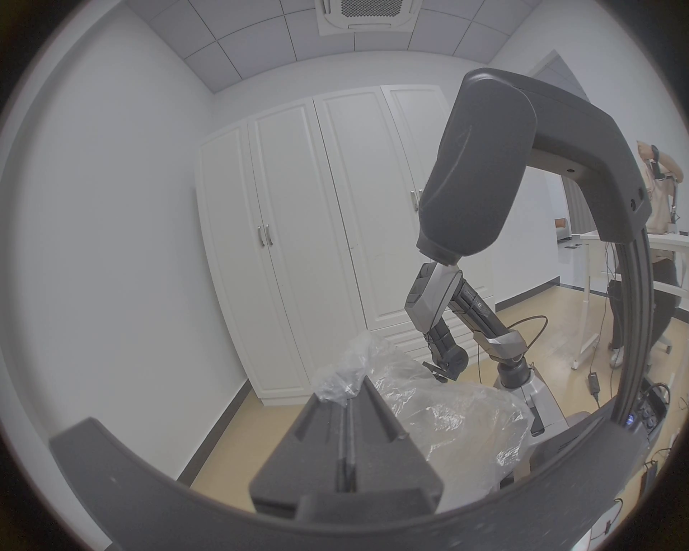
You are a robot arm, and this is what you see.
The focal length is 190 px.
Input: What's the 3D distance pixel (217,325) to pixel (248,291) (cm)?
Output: It comes to 48.5 cm.
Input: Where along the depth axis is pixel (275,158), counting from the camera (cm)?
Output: Its depth is about 85.0 cm.
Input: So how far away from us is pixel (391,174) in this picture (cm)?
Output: 86.4 cm.
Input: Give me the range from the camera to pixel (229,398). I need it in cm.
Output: 99.9 cm from the camera.
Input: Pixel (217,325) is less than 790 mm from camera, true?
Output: No.
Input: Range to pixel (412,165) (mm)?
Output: 856 mm, roughly.
